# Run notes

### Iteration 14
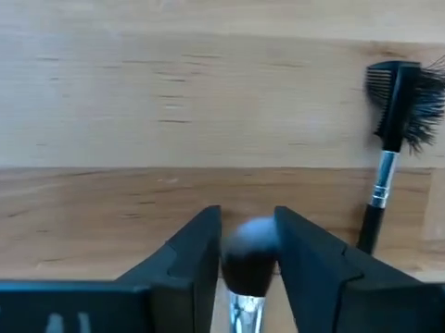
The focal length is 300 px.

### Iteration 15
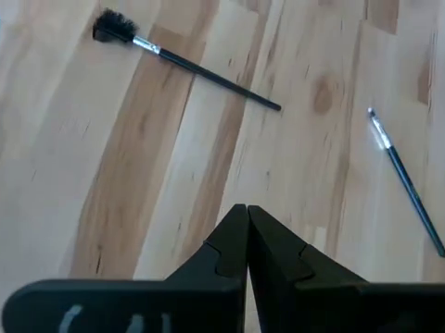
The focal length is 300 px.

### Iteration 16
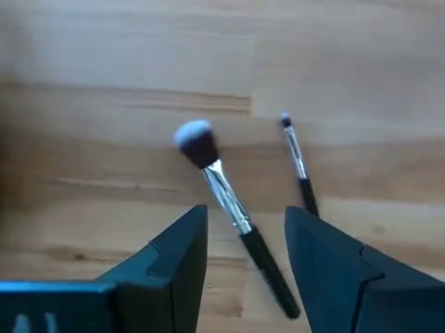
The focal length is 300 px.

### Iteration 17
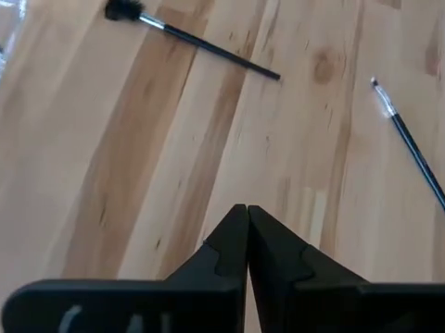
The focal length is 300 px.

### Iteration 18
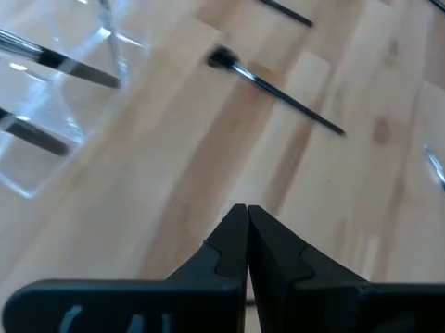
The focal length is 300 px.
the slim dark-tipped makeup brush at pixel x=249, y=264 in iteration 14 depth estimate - 9.9 cm
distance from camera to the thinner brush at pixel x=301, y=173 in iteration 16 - 17.5 cm
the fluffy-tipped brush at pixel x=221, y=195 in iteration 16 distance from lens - 17.8 cm
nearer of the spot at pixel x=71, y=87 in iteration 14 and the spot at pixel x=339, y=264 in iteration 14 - the spot at pixel x=339, y=264 in iteration 14
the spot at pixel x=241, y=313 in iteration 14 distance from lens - 11.2 cm
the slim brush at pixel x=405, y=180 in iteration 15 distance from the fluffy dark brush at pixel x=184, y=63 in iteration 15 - 21.1 cm
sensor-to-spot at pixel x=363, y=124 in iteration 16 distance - 17.0 cm
